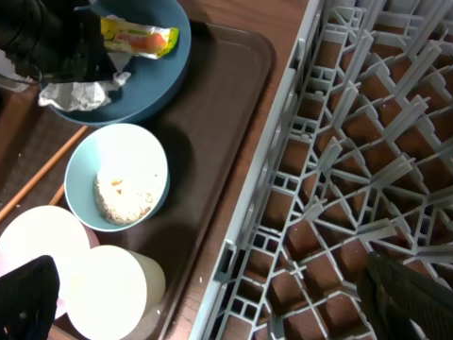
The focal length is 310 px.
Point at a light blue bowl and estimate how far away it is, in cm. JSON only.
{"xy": [122, 147], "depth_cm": 36.1}
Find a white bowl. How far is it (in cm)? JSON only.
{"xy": [46, 231], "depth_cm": 33.3}
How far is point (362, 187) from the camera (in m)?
0.310
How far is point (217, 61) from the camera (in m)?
0.397
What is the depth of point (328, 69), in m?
0.347
